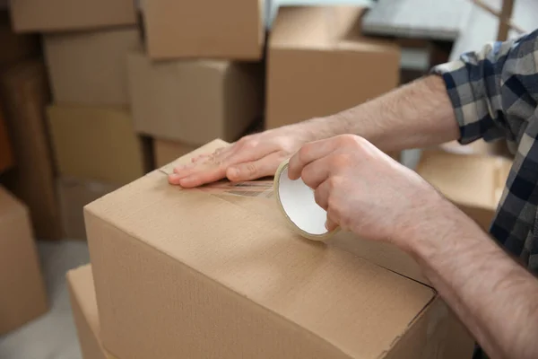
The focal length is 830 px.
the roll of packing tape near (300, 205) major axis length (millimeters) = 97
